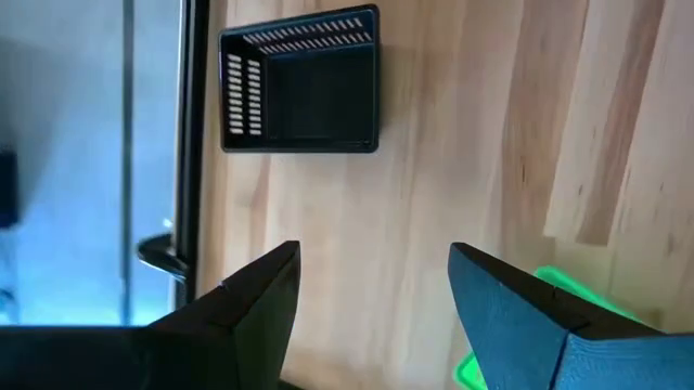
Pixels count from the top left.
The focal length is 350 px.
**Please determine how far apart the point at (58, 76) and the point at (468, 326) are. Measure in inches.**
100.8 in

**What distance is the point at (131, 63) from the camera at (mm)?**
1690 mm

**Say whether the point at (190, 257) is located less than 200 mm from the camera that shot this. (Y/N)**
N

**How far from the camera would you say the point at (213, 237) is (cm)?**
42.4 cm

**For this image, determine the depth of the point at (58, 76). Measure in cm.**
192.1 cm

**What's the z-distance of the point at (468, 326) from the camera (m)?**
0.093 m

